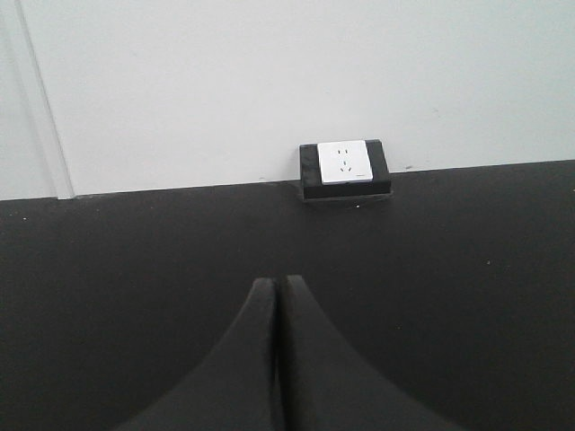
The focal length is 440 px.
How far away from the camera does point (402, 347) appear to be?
42.6cm

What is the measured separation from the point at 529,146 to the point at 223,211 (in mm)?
575

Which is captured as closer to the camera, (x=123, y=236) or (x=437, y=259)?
(x=437, y=259)

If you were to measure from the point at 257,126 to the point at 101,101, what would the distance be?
0.27m

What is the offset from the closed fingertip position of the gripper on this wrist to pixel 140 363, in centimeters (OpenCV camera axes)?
(-13.3, 13.4, 31.0)

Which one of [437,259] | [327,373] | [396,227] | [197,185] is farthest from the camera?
[197,185]

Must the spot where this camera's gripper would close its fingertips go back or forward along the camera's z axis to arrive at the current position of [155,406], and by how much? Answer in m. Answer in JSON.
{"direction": "back", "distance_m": 0.059}

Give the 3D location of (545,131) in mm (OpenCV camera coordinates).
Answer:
(490, -116, 807)

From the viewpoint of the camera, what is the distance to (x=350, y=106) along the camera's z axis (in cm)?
77.4

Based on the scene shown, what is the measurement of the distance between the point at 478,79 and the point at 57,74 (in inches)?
27.89

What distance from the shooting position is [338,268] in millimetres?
554

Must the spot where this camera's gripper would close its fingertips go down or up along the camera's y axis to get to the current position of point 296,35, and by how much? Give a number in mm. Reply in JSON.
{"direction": "up", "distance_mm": 291}

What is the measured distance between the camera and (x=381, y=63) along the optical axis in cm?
74.4

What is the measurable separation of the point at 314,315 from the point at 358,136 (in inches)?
28.81

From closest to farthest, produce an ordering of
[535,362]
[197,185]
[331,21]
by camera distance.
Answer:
1. [535,362]
2. [331,21]
3. [197,185]

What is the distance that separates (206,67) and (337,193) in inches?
12.00

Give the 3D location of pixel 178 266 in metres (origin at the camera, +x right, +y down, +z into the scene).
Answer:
(-0.131, 0.094, 0.583)

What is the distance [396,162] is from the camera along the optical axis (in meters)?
0.82

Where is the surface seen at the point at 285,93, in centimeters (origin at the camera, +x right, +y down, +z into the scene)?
(1.4, -17.6, 76.1)

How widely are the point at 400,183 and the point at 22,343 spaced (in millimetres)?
606

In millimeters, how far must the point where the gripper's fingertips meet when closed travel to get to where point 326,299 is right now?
395

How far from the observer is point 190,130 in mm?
784

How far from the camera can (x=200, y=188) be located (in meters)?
0.82

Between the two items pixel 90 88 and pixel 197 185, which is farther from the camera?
pixel 197 185

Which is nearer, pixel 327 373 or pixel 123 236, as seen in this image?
pixel 327 373

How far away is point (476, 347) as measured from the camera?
0.42 meters

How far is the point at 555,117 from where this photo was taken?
795 millimetres
